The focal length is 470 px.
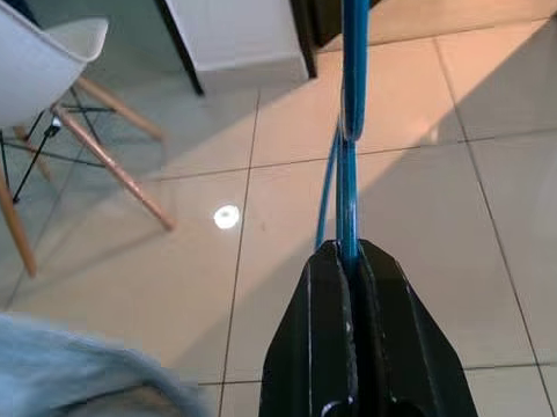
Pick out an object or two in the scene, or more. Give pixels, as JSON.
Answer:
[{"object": "blue hanger", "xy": [350, 61]}]

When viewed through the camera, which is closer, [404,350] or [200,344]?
[404,350]

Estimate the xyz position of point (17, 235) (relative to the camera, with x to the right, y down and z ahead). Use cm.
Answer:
(-54.2, 5.6, 102.1)

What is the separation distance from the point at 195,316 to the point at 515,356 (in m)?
0.57

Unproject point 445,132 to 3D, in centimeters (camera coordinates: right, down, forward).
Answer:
(38.1, -17.4, 104.8)

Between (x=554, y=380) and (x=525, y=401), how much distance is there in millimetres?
58

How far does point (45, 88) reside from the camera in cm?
80.8

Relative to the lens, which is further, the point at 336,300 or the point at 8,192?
the point at 8,192

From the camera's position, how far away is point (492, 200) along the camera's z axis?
91.2 cm

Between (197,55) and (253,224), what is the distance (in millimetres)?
513

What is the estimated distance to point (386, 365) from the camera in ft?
0.22

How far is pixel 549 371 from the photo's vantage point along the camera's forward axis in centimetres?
72.4

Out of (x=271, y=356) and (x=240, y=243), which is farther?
(x=240, y=243)

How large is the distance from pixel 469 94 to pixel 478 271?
48.4 cm

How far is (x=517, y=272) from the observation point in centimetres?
82.0

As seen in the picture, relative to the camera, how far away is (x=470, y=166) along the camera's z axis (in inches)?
38.37

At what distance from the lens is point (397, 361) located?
6.8cm

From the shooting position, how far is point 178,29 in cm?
118.9
